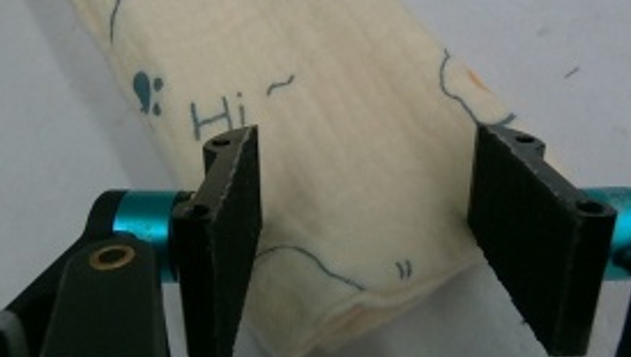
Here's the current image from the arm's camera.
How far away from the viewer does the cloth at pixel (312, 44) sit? The cloth at pixel (312, 44) sits about 122 millimeters away.
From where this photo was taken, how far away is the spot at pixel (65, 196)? Roughly 133 millimeters from the viewpoint.
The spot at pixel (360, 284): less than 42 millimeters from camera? No
